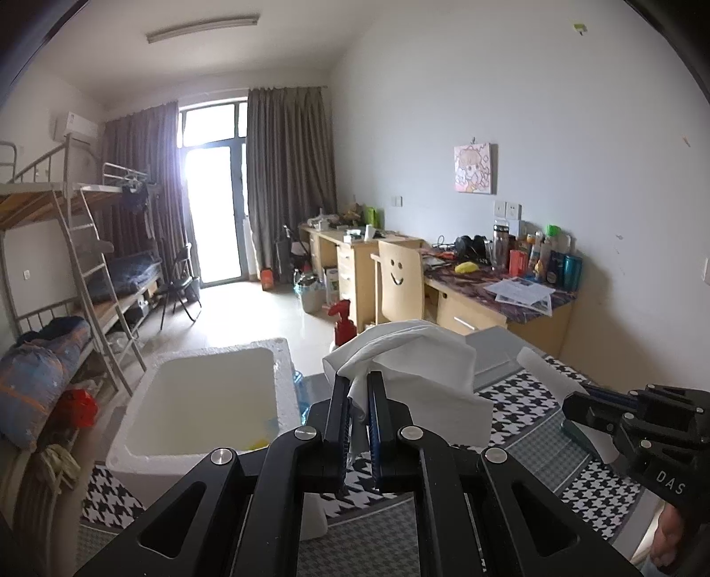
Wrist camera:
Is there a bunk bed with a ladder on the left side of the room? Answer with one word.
Yes
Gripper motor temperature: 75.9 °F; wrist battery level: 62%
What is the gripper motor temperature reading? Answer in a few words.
75.9 °F
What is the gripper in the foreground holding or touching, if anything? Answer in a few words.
A white cloth or tissue
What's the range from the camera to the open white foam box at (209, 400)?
The distance between the lens and the open white foam box at (209, 400) is 0.28m.
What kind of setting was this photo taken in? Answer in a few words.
A dormitory-style room
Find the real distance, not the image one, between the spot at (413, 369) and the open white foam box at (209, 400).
Measured in 3D, the distance from the spot at (413, 369) to the open white foam box at (209, 400) is 0.26m.
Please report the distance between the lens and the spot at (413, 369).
Relative to the camera, the spot at (413, 369) sits at a depth of 0.14m.
